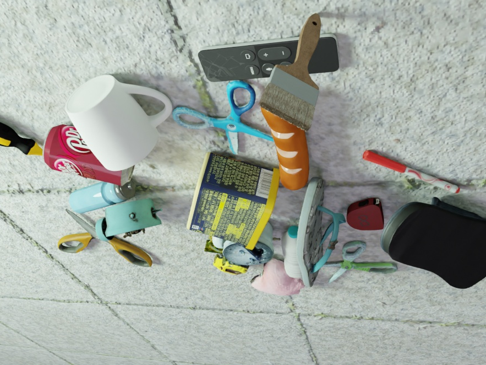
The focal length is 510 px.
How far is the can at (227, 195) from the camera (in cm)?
71.9
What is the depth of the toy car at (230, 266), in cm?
91.7
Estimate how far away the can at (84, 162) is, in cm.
68.6
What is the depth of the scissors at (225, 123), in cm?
61.6
